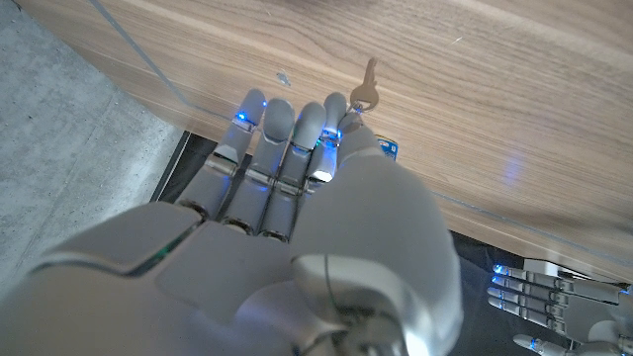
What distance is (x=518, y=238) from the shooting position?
1.865 feet

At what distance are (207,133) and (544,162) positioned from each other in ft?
2.52

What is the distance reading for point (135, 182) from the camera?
0.72 m

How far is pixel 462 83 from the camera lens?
210 mm

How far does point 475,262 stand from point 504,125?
72.5 cm

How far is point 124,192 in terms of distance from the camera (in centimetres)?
69.9

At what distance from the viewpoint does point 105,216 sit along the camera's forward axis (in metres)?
0.66

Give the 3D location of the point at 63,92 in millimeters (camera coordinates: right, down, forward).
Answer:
(-536, -182, 472)

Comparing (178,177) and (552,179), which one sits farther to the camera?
(178,177)

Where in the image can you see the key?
(366, 85)

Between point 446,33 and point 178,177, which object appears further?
point 178,177

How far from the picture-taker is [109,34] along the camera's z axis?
0.35m

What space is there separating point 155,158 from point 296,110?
0.68 metres

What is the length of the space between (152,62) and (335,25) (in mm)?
369

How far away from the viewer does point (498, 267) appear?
449 millimetres

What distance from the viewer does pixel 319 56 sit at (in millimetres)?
242

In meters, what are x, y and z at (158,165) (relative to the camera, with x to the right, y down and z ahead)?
(-0.564, -0.061, 0.805)
